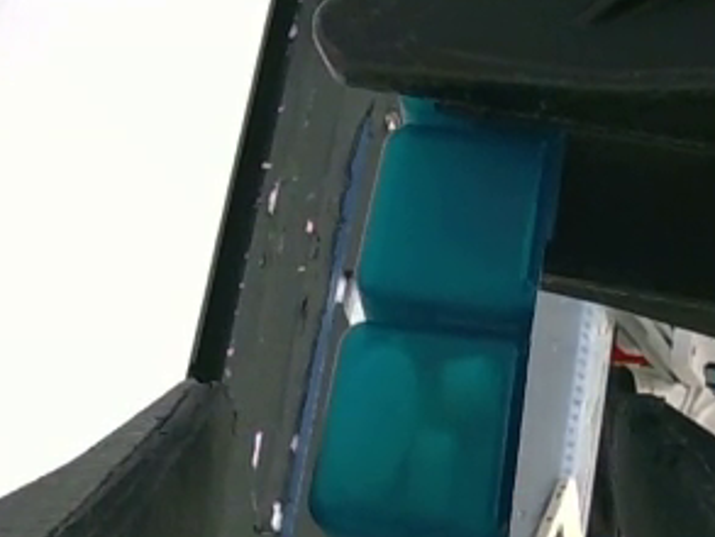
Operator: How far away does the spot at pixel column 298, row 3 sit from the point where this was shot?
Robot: Roughly 36.7 cm from the viewpoint.
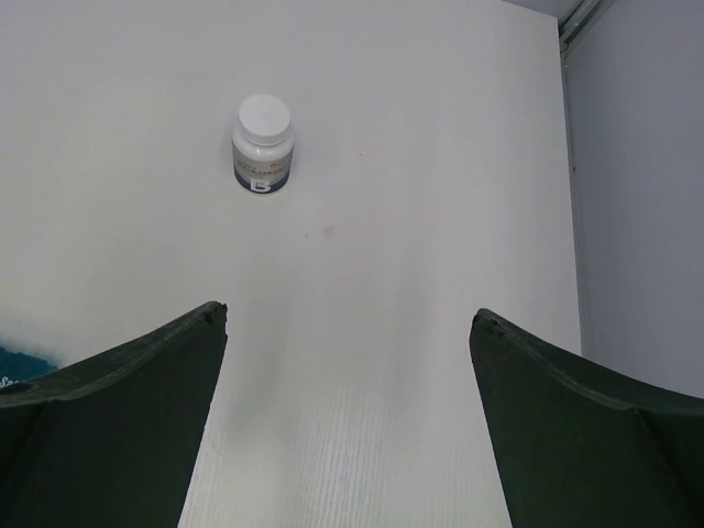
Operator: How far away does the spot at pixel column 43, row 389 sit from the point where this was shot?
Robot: Roughly 7.3 cm from the viewpoint.
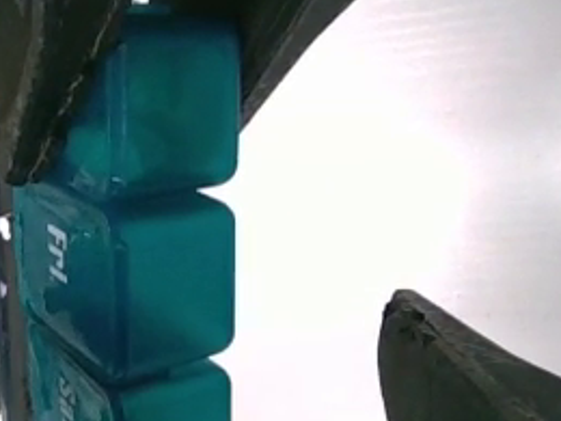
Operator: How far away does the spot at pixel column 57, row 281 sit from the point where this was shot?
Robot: Roughly 13.5 cm from the viewpoint.
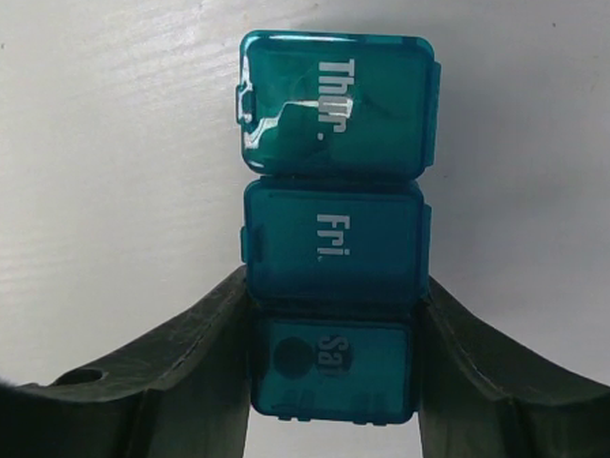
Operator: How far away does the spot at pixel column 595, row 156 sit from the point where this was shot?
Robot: Roughly 14.0 cm from the viewpoint.
